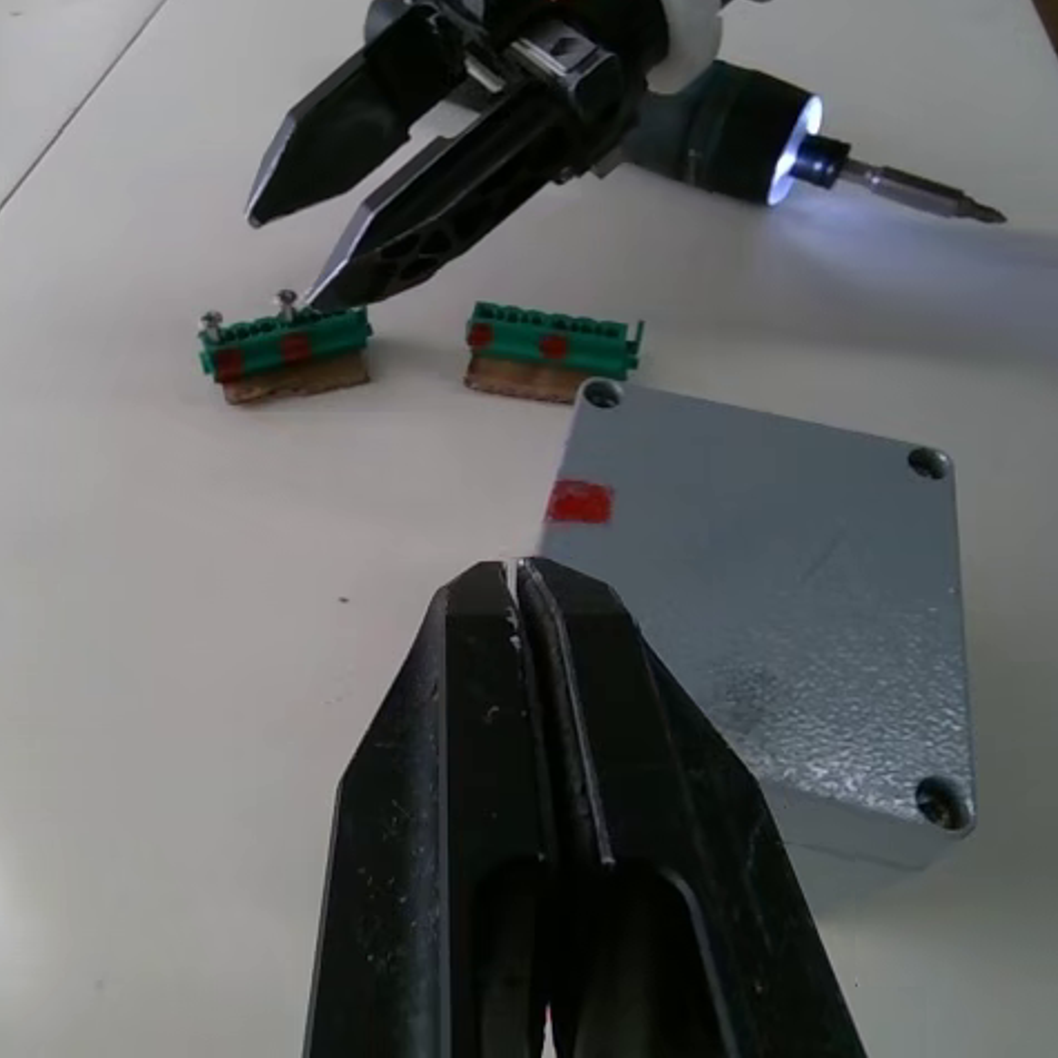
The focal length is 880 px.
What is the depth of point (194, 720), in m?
0.201
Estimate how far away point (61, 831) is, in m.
0.186
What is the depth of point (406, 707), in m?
0.071
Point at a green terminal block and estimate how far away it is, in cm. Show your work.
Position in the image: (593, 346)
Opposite edges: (468, 330), (638, 353)
Size in the image = sqrt((638 - 468)**2 + (353 - 330)**2) = 172 px
True size ~ 5.0 cm
Distance = focal length * true size / size in the image = 880 * 5.0 / 172 = 25.6 cm
